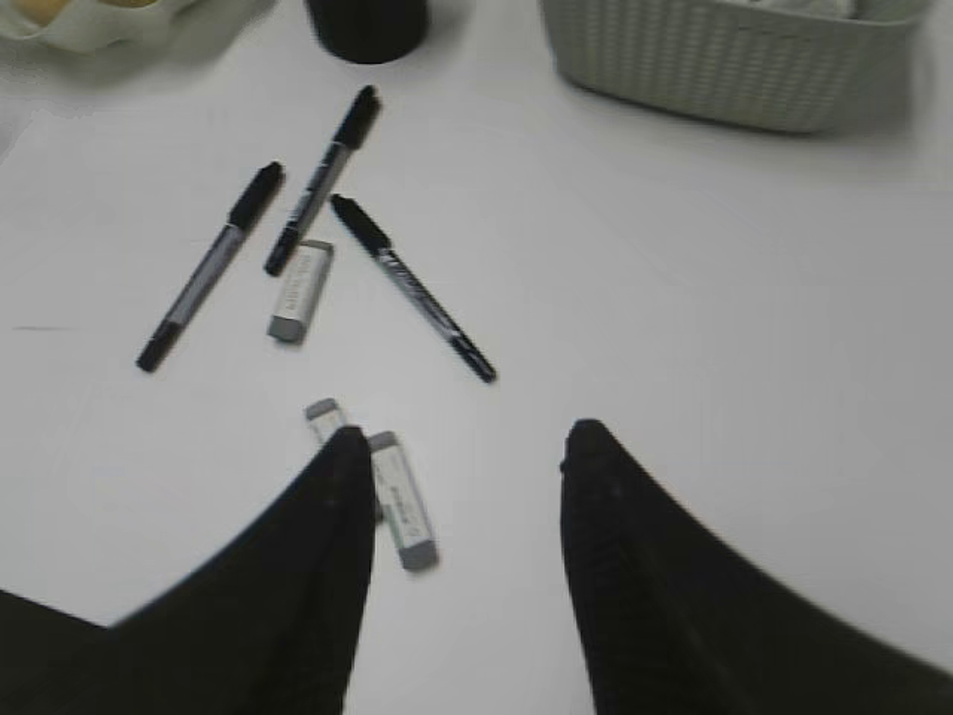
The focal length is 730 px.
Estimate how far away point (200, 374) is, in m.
0.365
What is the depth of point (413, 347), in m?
0.368
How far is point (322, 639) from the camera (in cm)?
8.5
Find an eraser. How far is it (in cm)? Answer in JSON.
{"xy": [401, 501], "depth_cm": 32.2}
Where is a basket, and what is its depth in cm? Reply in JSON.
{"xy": [715, 61], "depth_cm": 38.3}
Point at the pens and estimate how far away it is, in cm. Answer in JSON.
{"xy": [404, 282], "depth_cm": 37.8}
